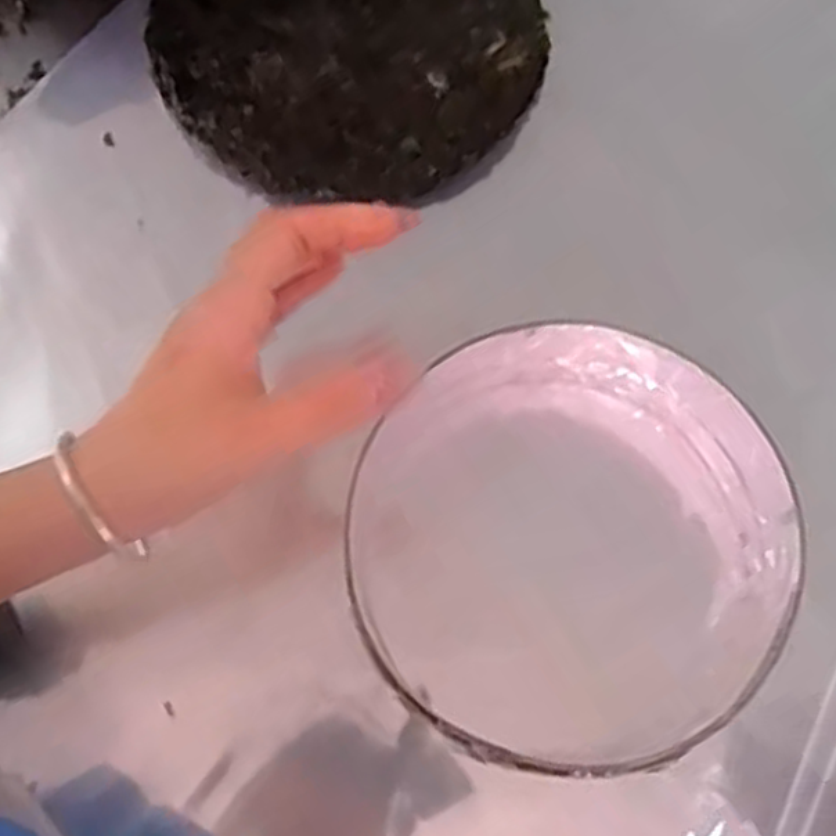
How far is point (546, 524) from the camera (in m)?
0.378
